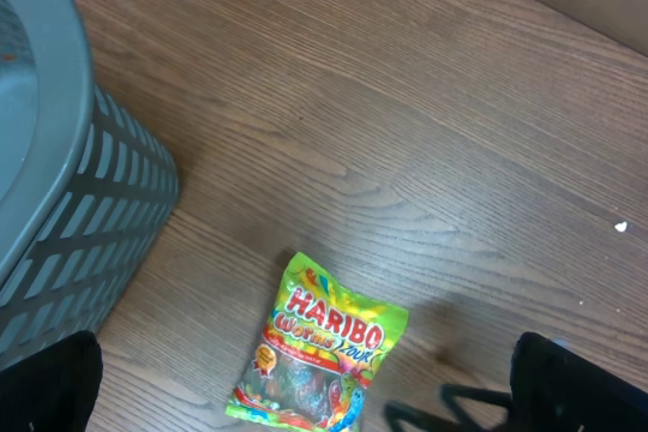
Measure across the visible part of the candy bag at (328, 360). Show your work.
Actual span ~ 12.2 cm
Edges: (262, 332), (371, 379)
Span in the image = sqrt((371 - 262)**2 + (379 - 332)**2) = 119 px
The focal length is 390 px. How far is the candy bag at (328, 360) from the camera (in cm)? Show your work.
Depth = focal length * actual span / span in the image = 390 * 12.2 / 119 = 40.0 cm
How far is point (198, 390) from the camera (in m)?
0.409
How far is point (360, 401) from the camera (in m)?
0.383
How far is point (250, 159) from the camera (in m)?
0.413
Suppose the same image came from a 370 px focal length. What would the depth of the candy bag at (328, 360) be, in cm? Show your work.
Depth = focal length * actual span / span in the image = 370 * 12.2 / 119 = 37.9 cm
